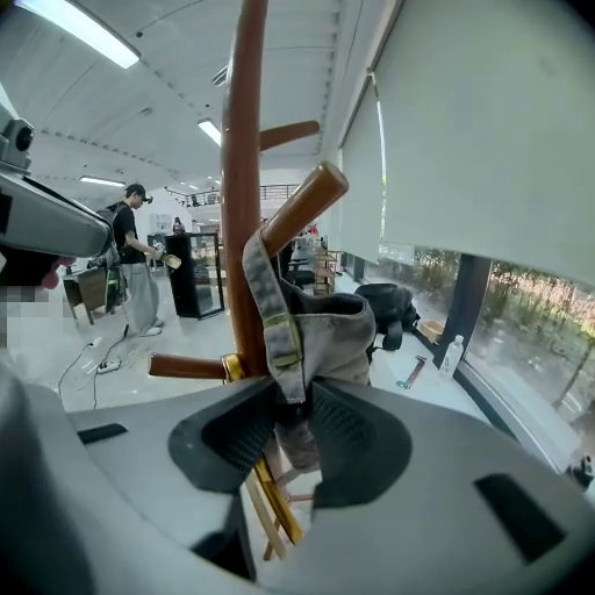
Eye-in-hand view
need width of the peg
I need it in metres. 0.021 metres
